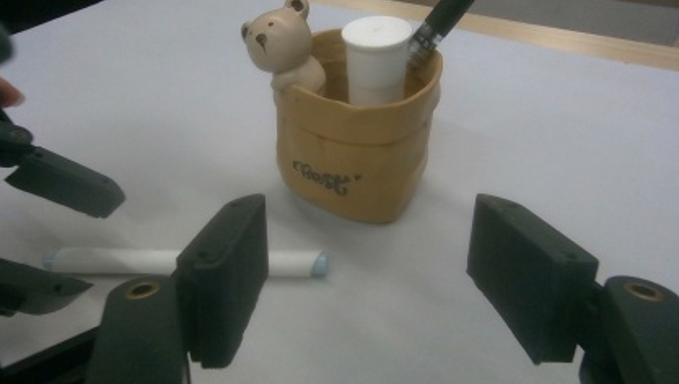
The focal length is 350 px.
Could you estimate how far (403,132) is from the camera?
14.9 centimetres

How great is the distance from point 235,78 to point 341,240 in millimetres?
198

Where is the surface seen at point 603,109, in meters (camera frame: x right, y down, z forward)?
(0.192, -0.060, 0.256)

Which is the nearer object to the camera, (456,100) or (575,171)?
(575,171)

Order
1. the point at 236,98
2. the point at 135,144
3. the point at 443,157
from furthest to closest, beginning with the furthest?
the point at 236,98 → the point at 135,144 → the point at 443,157

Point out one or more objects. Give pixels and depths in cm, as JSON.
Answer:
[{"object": "holder", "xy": [360, 152], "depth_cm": 15.4}]

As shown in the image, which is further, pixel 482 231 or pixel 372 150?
pixel 372 150

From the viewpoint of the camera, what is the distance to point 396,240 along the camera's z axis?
188 millimetres

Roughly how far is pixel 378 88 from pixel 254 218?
0.267 ft

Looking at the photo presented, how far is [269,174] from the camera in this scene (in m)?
0.23

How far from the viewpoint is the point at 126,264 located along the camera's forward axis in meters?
0.18

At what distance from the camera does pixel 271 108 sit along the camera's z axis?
0.28 m

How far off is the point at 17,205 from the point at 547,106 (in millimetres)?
367

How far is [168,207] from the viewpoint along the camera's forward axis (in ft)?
0.70

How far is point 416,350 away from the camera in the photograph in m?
0.15

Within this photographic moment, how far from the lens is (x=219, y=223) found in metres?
0.08

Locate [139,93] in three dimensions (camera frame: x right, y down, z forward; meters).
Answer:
(-0.174, -0.086, 0.305)

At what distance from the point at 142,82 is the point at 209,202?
179 mm
